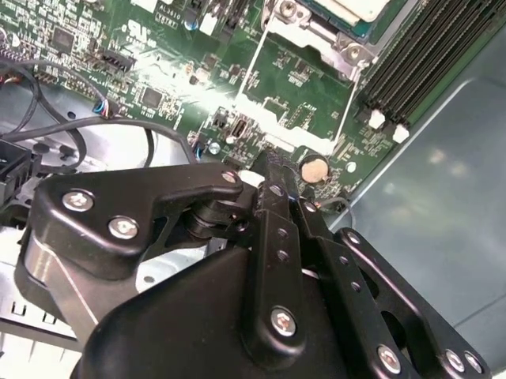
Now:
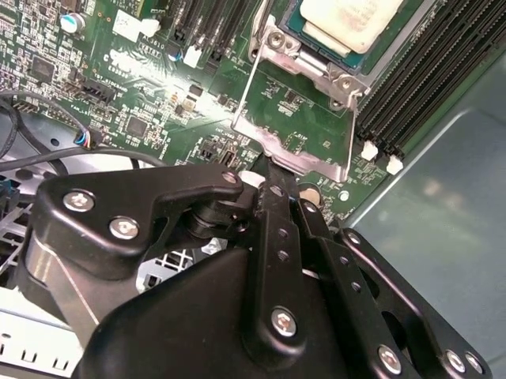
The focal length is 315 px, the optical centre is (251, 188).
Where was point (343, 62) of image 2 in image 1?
[352, 31]
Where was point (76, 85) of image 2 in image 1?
[95, 56]
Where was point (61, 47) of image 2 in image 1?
[81, 18]
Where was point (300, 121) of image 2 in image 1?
[310, 91]
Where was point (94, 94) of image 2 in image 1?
[113, 63]
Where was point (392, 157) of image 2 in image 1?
[398, 126]
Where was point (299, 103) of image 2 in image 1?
[309, 73]
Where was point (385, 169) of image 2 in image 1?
[391, 138]
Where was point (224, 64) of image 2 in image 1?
[237, 34]
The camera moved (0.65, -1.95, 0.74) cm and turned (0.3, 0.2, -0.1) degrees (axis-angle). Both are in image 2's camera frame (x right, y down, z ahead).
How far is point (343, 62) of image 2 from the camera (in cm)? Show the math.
In image 1: (352, 31)
Lens distortion: small
With the camera's turn undone = (352, 31) rotated by (-0.3, -0.2, 0.1) degrees = (351, 33)
Disparity in y = 33 − 62 = -29 px
Pixels from centre = 33 − 188 = -155 px
Depth = (focal length × move down − pixels from centre × move ahead) / disparity = (315 × (-1.95) − (-155) × 0.74) / (-29) = (-614.25 − (-114.7)) / (-29) = -499.55 / (-29) = 17.2 cm
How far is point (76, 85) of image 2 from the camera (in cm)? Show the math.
In image 1: (95, 56)
Lens distortion: small
With the camera's turn undone = (95, 56) rotated by (-0.3, -0.2, 0.1) degrees = (94, 57)
Disparity in y = 57 − 85 = -28 px
Pixels from centre = 57 − 188 = -131 px
Depth = (focal length × move down − pixels from centre × move ahead) / disparity = (315 × (-1.95) − (-131) × 0.74) / (-28) = (-614.25 − (-96.94)) / (-28) = -517.31 / (-28) = 18.5 cm
